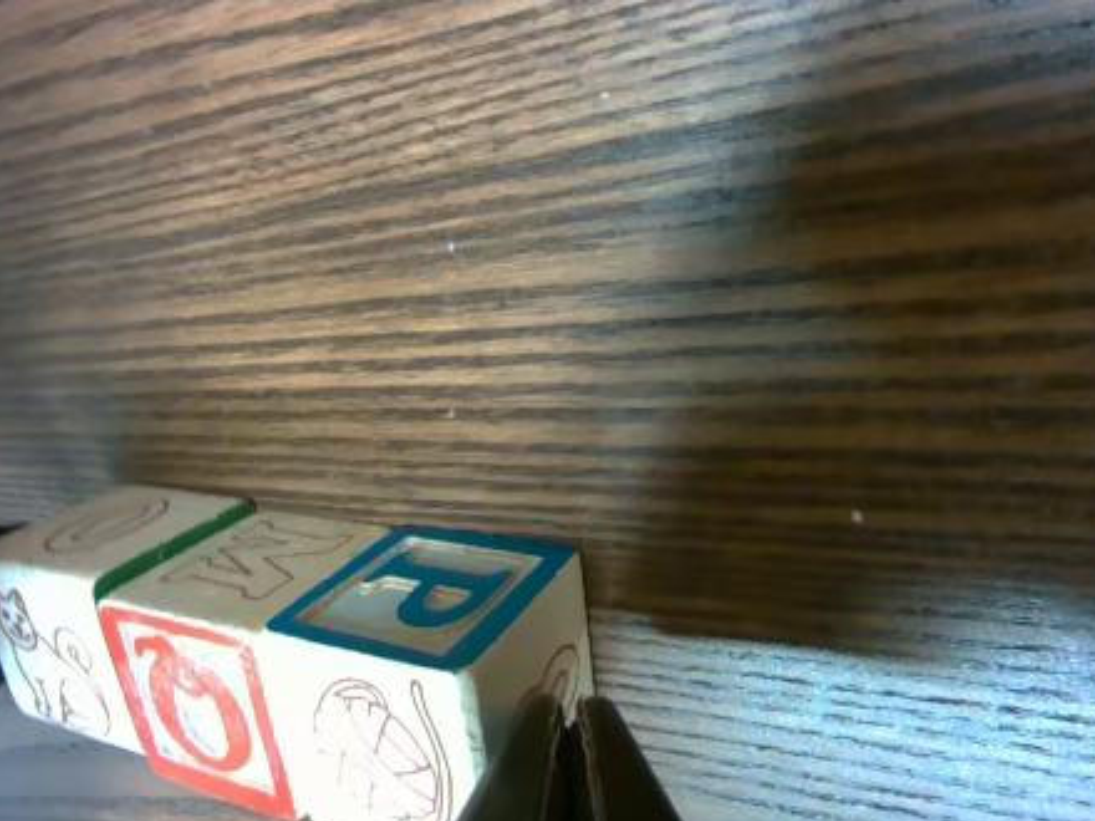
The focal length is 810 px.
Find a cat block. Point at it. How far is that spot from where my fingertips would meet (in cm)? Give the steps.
Where the fingertips would meet: at (563, 740), depth ≈ 9.5 cm
Cat block: at (55, 563), depth ≈ 11.5 cm
Ahead = object depth − fingertip depth = 11.5 − 9.5 = 2.0 cm
Right of the fingertips ≈ -7.3 cm
Down from the fingertips ≈ -1.8 cm
Straight-line distance = √(ahead² + right² + down²) = √(2.0² + (-7.3)² + (-1.8)²) = 7.8 cm
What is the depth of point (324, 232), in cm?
10.8
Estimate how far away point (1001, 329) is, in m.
0.078
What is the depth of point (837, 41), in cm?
7.5
